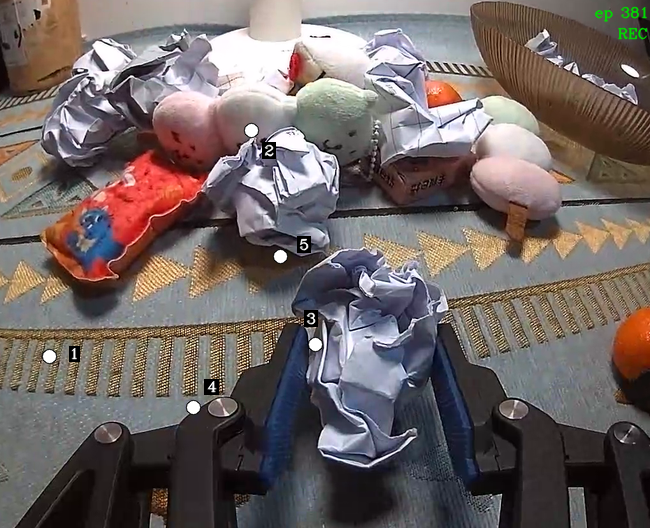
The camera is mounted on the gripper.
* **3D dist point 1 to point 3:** 12.1 cm
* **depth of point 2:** 17.2 cm
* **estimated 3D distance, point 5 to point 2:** 6.0 cm
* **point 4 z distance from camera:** 13.1 cm
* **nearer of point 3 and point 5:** Point 3
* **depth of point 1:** 13.6 cm
